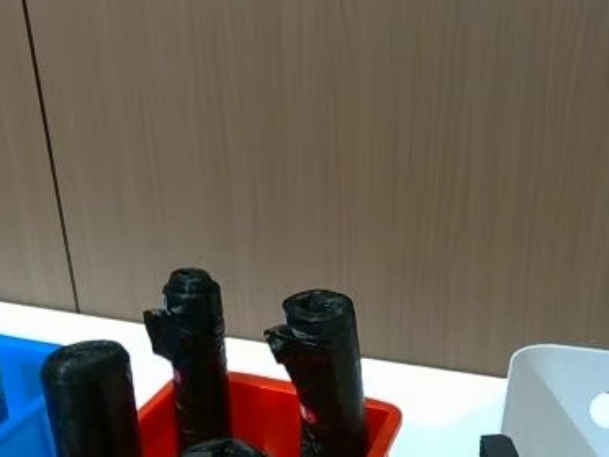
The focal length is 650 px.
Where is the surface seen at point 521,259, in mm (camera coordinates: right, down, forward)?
(196, 28, 573)

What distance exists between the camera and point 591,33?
0.50 meters

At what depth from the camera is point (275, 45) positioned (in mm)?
591

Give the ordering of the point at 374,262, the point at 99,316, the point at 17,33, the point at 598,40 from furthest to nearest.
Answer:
1. the point at 99,316
2. the point at 17,33
3. the point at 374,262
4. the point at 598,40

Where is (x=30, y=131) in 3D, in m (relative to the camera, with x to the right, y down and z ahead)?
(-0.296, -0.104, 0.714)

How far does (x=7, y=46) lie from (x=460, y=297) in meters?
0.53

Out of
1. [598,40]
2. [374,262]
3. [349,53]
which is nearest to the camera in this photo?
[598,40]

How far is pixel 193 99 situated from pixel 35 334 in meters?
0.33

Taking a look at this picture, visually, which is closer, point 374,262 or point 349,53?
point 349,53

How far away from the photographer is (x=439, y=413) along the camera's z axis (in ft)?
1.84

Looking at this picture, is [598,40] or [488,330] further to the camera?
[488,330]

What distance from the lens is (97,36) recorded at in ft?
2.14

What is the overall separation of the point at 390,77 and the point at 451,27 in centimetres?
6.5

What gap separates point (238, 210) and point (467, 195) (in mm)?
229

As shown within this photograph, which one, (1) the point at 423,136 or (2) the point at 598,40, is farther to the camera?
(1) the point at 423,136

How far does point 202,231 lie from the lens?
0.68 metres

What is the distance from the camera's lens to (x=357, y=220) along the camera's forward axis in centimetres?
61.6

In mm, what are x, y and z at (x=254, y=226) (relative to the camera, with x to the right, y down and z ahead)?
(-50, -1, 657)

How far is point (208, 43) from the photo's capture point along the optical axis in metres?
0.61

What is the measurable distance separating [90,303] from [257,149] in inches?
11.64

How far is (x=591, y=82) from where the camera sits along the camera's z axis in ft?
1.67

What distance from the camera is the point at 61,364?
33.6 cm

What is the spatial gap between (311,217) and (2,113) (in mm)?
364
